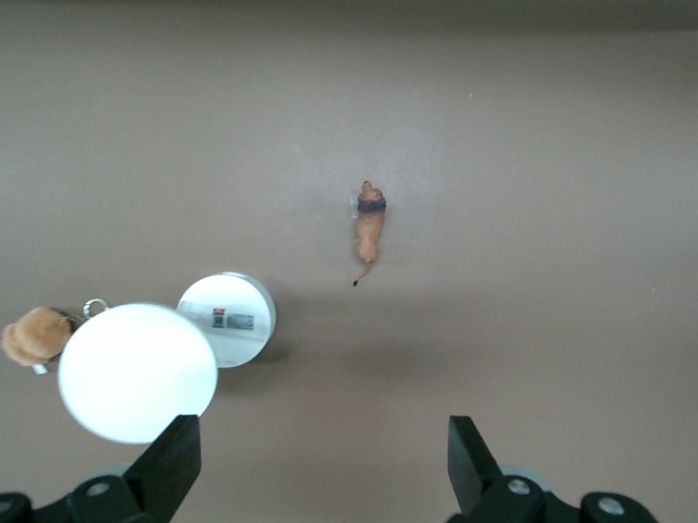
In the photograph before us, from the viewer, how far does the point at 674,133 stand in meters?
0.531

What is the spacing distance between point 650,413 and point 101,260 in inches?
29.90

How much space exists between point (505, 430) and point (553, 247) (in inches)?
10.01

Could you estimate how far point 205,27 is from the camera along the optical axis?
516 millimetres

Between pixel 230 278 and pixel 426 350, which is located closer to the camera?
pixel 230 278

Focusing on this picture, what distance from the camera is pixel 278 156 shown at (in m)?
0.533

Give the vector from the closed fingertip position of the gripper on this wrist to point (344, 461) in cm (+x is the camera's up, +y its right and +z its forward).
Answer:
(-20.4, -0.1, 41.0)

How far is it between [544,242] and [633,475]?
1.146ft

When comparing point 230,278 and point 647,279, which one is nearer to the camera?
point 230,278

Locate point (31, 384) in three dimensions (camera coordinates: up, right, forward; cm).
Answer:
(-15.9, -43.2, 56.3)

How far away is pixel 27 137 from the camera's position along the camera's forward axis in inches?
20.83

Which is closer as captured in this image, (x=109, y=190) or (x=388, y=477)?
(x=109, y=190)

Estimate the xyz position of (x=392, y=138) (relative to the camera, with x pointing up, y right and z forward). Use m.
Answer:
(0.160, 0.050, 0.531)

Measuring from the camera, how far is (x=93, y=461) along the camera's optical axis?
1.885ft

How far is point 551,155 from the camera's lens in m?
0.533

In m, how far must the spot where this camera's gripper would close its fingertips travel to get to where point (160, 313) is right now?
0.223

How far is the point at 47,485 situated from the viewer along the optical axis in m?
0.578

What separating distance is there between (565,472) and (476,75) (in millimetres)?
542

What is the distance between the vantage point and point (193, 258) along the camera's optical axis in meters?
0.546

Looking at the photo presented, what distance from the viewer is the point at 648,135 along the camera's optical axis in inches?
20.89

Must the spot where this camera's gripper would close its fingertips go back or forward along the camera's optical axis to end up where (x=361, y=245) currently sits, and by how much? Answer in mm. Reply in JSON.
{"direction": "forward", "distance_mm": 338}

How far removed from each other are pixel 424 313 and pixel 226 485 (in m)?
0.361

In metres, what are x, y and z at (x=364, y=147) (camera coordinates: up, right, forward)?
(0.149, 0.016, 0.532)

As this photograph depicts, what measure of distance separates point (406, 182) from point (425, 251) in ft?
0.299

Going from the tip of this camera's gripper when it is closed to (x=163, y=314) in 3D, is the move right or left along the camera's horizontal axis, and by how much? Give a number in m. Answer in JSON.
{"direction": "left", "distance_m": 0.140}
